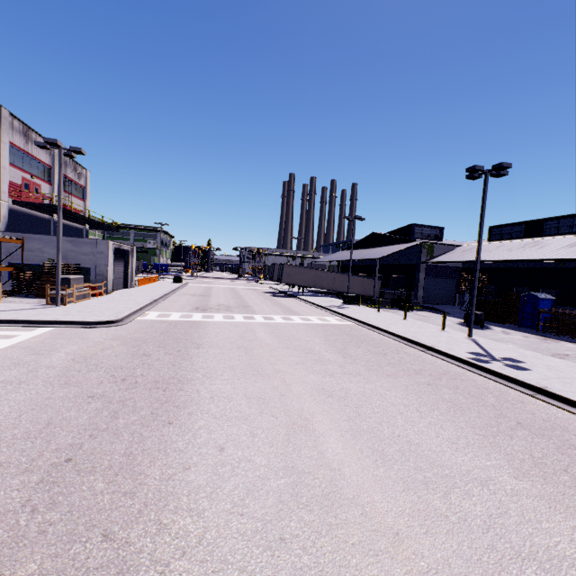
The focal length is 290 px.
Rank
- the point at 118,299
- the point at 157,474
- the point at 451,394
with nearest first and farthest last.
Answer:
1. the point at 157,474
2. the point at 451,394
3. the point at 118,299

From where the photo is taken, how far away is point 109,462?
4.96m

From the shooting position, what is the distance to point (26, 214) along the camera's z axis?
89.1ft

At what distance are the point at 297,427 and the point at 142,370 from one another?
18.5ft

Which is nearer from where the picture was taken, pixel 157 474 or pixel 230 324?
pixel 157 474

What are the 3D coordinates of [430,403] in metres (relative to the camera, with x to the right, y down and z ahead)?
(4.06, 3.29, 8.20)

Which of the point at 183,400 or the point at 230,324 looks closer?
the point at 183,400

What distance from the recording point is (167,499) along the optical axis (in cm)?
425

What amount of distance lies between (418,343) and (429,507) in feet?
37.7

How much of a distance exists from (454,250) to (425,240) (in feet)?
11.4

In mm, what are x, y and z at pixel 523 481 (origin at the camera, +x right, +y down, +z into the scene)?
(4242, 3480, 5191)

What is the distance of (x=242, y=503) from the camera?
4277 mm

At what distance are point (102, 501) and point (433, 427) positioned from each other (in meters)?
6.75

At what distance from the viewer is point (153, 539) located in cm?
363

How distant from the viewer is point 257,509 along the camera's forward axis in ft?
13.7

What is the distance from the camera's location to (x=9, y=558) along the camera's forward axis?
10.8 feet

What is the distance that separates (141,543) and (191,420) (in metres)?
2.91

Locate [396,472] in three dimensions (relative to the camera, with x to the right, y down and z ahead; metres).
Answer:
(1.95, 3.33, 5.18)

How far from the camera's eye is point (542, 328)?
21781 millimetres

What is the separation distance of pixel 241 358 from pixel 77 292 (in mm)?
16820

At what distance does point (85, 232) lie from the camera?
39031 mm

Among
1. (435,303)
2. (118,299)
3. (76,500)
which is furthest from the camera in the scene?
(435,303)

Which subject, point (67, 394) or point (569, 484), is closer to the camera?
point (569, 484)
